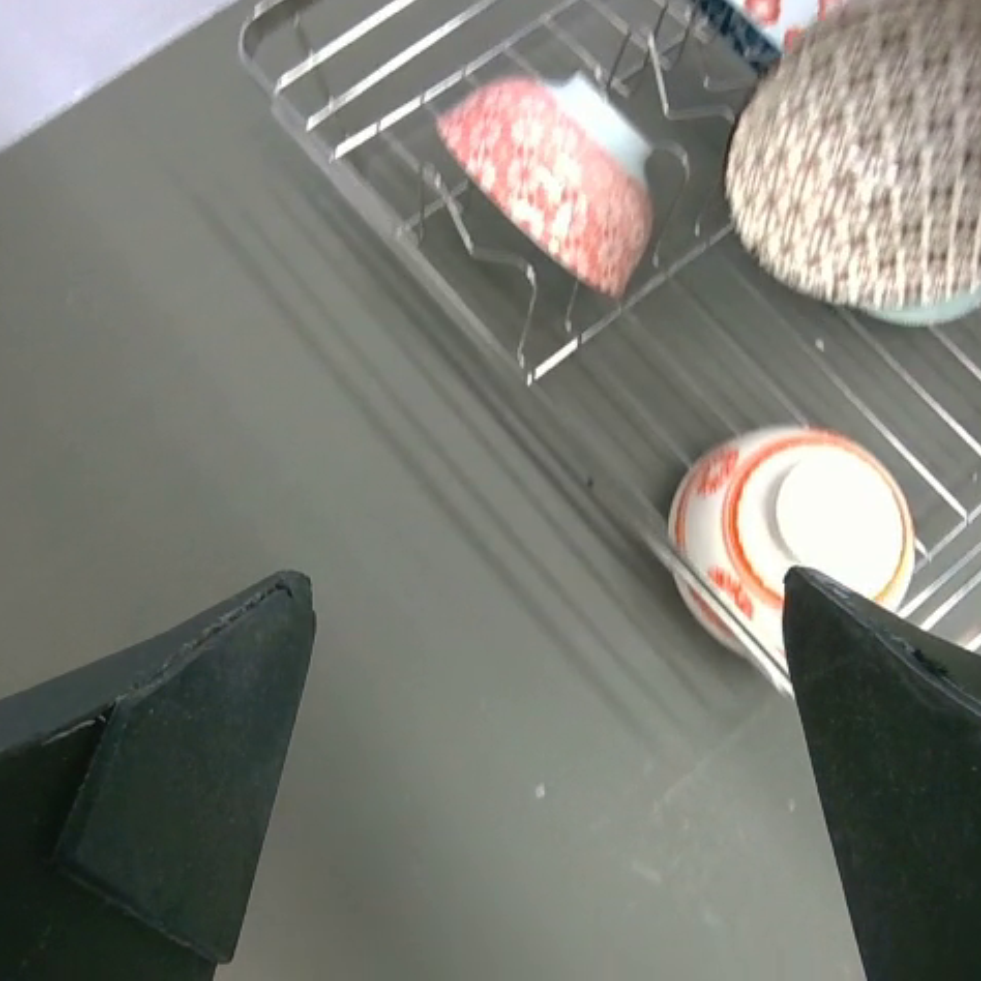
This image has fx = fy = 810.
forward gripper travel left to the upturned red-banded bowl located at (797, 526) ... 0.120 metres
the red floral bowl located at (549, 174) distance from lens ... 0.330 metres
the upturned red-banded bowl located at (797, 526) horizontal side vs hand ... Right
